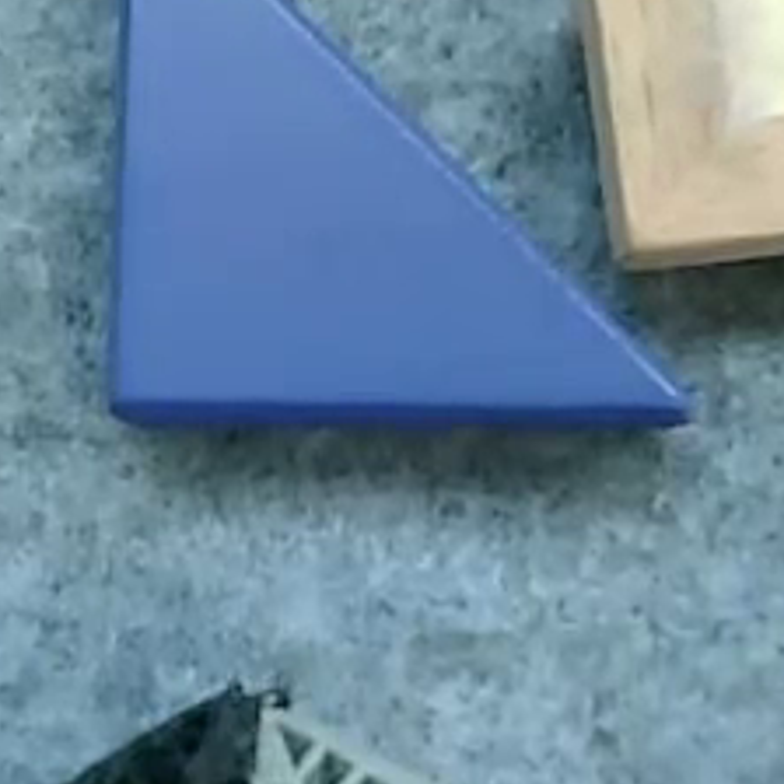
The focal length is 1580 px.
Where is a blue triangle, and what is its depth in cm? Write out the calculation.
Position in the image: (313, 264)
Endpoints: (130, 419), (419, 129)
Span in the image = sqrt((419 - 130)^2 + (419 - 129)^2) = 409 px
True span: about 3.3 cm
Depth = focal length * true span / span in the image = 1580 * 3.3 / 409 = 12.7 cm
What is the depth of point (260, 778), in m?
0.117
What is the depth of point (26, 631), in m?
0.135
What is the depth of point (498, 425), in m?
0.127
